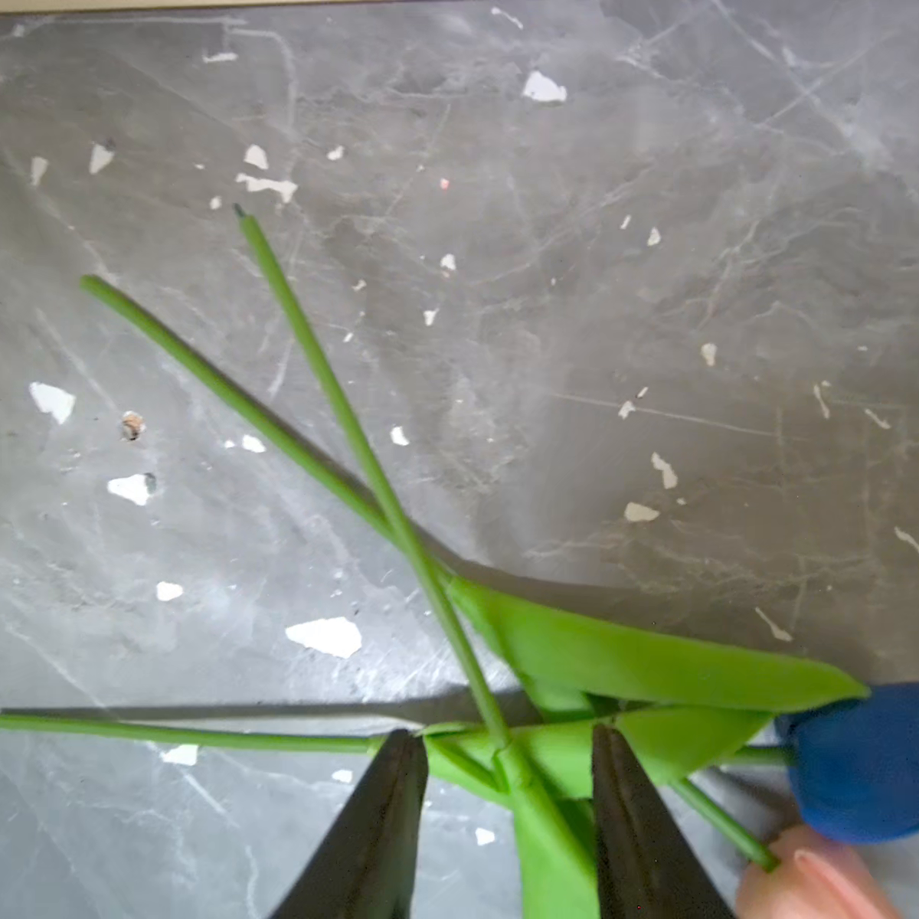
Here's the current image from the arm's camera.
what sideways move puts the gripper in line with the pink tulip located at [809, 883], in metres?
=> 0.081 metres to the right.
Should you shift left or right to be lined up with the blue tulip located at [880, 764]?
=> Right.
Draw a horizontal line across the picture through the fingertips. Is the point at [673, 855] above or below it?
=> Below.
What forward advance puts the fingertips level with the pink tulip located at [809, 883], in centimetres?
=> 1.2 centimetres.
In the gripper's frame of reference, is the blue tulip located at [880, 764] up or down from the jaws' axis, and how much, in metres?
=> 0.023 metres down.
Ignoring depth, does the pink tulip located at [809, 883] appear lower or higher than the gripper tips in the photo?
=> Lower.
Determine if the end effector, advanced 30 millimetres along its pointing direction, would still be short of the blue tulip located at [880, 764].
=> No.
